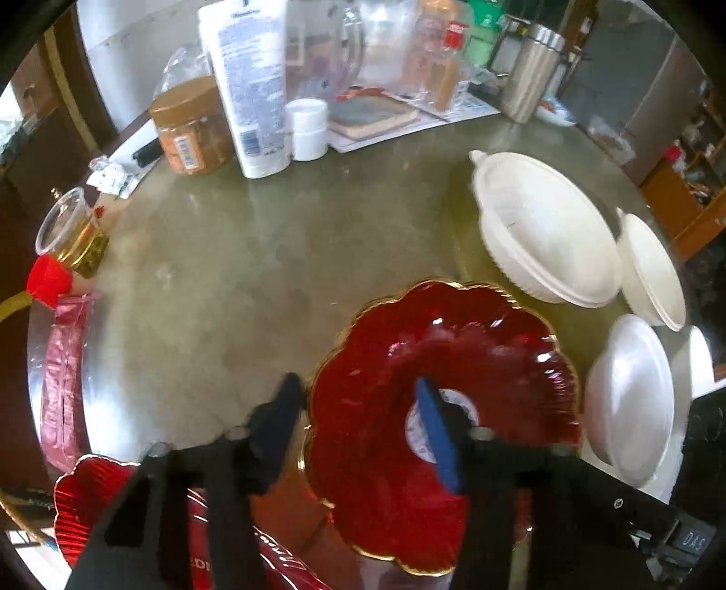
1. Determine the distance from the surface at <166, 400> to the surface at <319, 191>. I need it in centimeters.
20.7 cm
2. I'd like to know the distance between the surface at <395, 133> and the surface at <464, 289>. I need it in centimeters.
20.0 cm
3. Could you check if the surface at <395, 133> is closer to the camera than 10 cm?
no
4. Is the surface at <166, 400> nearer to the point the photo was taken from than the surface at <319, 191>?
yes
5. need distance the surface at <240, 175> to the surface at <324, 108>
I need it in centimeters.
10.4 cm
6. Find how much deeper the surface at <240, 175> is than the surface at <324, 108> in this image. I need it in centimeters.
4.6 cm
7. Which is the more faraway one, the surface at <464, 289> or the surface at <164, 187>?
the surface at <164, 187>
